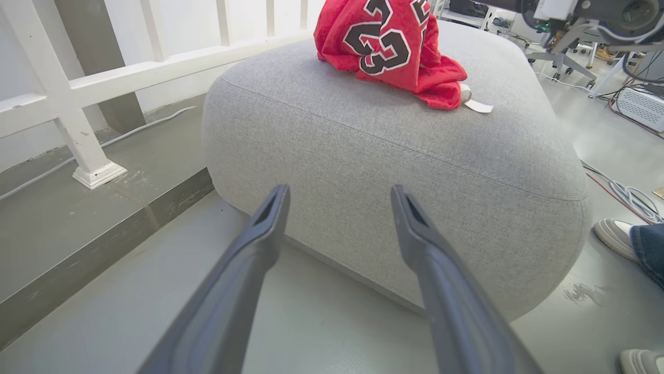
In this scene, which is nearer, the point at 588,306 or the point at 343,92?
the point at 343,92

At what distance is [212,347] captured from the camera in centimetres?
5.2

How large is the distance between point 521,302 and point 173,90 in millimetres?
960

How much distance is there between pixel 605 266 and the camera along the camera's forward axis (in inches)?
23.18

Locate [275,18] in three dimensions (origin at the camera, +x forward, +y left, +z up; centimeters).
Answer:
(74.2, 16.9, 47.7)

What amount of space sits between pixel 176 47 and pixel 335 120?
28.12 inches

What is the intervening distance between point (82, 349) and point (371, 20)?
59.1 cm

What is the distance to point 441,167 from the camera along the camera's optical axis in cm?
26.8

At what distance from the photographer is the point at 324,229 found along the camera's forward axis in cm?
35.7

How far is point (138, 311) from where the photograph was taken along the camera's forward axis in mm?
389

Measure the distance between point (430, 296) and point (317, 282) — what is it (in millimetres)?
438

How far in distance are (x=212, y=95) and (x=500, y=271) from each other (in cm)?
43.7

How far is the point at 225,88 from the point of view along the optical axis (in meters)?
0.352

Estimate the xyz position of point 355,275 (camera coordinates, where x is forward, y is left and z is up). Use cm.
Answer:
(41.7, -3.8, -16.3)

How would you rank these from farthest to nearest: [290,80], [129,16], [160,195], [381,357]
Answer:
[129,16] → [160,195] → [381,357] → [290,80]

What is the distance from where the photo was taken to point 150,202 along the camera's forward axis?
47.0cm

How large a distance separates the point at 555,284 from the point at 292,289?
38.5 centimetres

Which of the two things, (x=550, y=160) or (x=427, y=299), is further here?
(x=550, y=160)

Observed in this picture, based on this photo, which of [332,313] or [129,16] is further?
[129,16]

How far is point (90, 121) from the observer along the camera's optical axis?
2.049 ft

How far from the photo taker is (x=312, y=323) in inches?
16.53

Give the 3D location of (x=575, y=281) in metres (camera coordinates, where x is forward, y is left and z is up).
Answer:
(0.546, -0.557, -0.239)

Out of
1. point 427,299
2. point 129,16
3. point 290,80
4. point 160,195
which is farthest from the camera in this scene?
point 129,16
